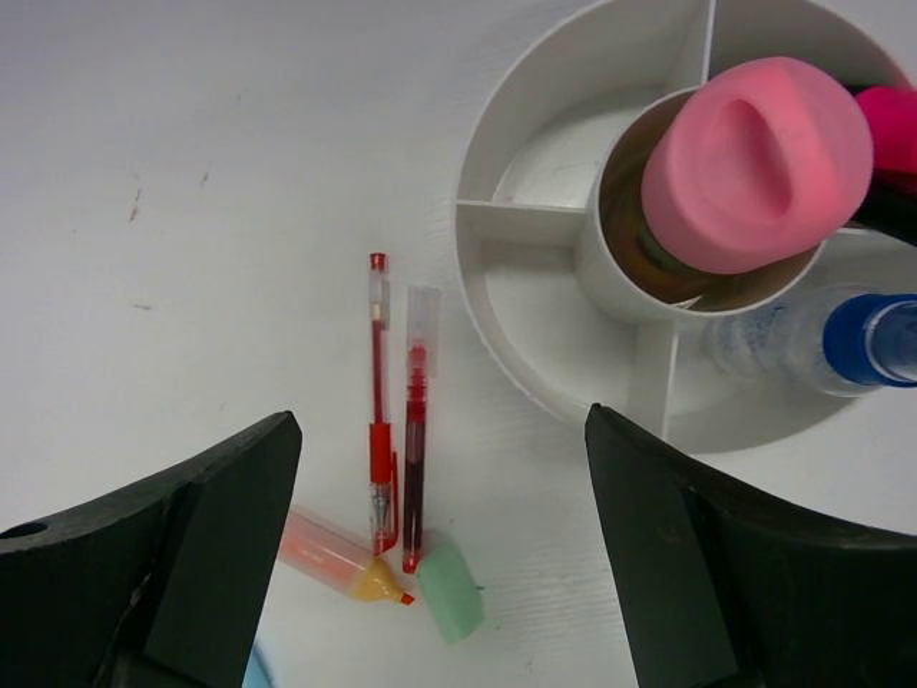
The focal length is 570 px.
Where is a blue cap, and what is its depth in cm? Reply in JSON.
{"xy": [846, 337], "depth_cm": 15.2}
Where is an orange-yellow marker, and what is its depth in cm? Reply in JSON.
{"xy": [320, 552], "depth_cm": 27.9}
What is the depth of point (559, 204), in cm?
26.4
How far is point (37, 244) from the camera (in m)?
0.308
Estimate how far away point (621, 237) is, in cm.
16.3
